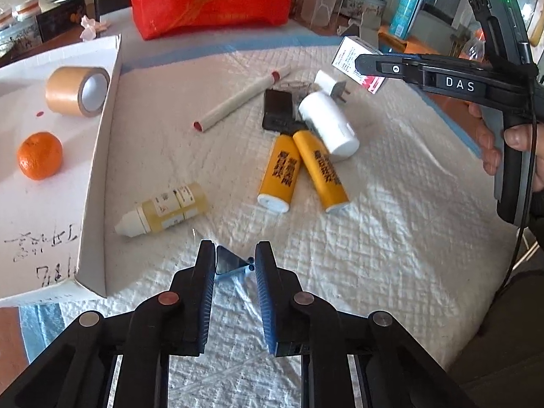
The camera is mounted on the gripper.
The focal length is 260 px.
Question: Which side of the small yellow bottle near (169, 208) is the midpoint between the small yellow bottle near (169, 208) and the tape roll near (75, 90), right or left?
Answer: left

Question: If the tape roll were pushed straight away from the small yellow bottle near (169, 208), which way would it move from the camera's view, left or right?
Answer: left

Question: A horizontal line sweeps down the photo from the top edge. Which of the small yellow bottle near (169, 208) or the tape roll does it touch first?
Answer: the tape roll

